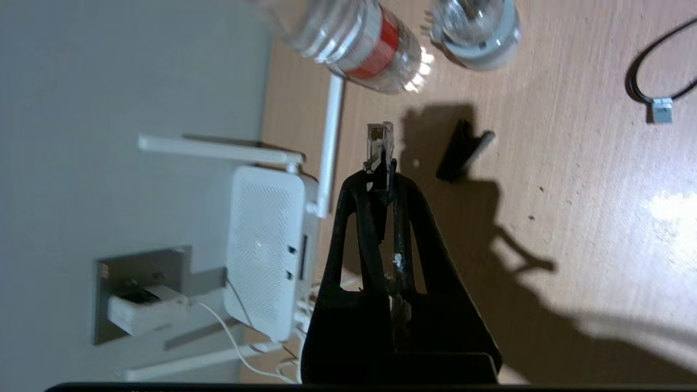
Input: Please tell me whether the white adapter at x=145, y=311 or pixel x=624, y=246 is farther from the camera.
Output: Farther: the white adapter at x=145, y=311
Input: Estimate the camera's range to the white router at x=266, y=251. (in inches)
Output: Maybe 18.5 inches.
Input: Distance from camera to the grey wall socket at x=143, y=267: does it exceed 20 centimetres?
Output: yes
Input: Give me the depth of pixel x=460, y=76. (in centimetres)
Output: Its depth is about 35.2 centimetres.
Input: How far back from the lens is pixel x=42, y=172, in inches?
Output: About 11.6 inches.
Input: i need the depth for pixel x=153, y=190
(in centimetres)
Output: Roughly 37.6 centimetres from the viewpoint.
